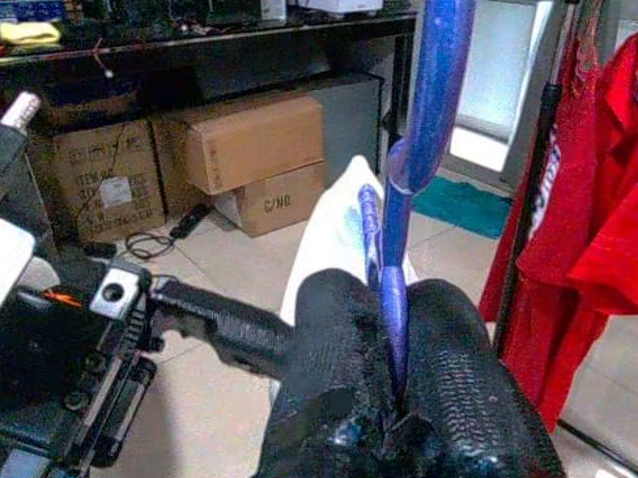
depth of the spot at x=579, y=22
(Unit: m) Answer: approximately 0.809 m
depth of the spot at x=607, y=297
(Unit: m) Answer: approximately 0.726 m
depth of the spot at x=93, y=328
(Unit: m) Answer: approximately 0.146 m
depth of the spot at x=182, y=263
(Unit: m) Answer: approximately 1.605 m
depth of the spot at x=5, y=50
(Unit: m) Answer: approximately 1.241 m
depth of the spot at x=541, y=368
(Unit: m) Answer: approximately 0.875 m
